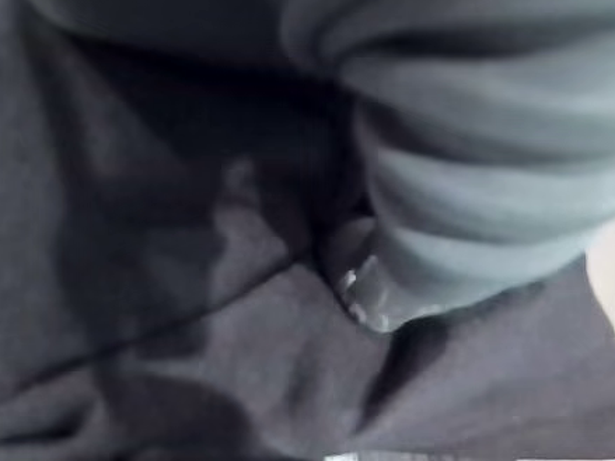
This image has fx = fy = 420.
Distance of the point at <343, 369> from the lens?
9.8 centimeters
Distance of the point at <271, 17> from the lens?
7.7 centimeters
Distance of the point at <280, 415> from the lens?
9.8 centimeters
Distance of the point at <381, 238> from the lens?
8.2 centimeters
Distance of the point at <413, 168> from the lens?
6.4 centimeters
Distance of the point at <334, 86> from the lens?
9.7 centimeters
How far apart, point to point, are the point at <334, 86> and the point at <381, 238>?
3.8 centimeters
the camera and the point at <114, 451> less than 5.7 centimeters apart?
no
